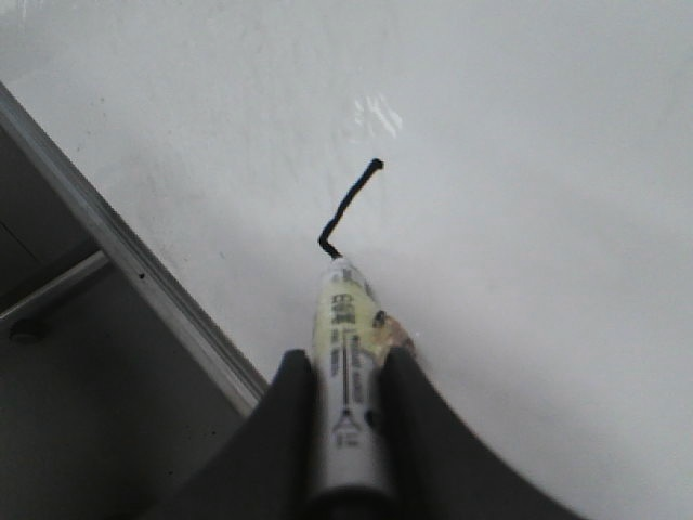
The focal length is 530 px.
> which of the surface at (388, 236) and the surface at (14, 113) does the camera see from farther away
surface at (14, 113)
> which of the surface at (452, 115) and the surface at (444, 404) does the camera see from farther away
surface at (452, 115)
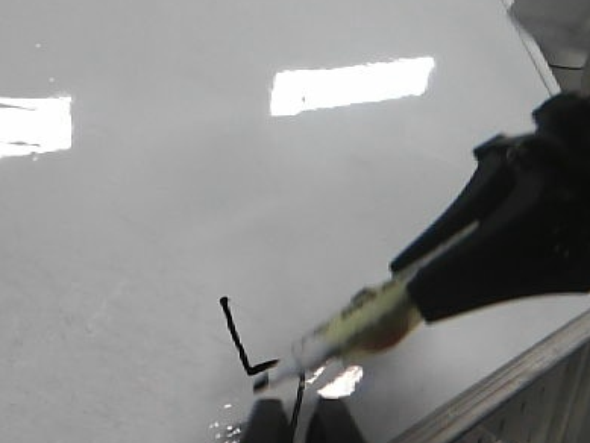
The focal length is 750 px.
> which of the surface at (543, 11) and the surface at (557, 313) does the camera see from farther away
surface at (557, 313)
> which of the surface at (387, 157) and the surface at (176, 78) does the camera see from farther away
surface at (387, 157)
